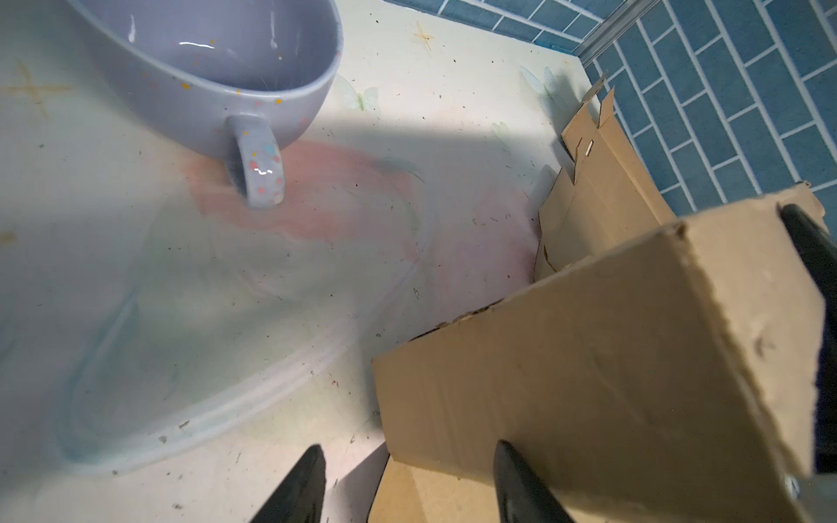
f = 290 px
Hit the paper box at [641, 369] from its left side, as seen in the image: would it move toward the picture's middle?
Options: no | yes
no
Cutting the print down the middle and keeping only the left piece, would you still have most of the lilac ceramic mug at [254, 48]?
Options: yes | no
yes
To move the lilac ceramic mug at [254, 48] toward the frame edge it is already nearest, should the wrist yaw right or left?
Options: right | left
right
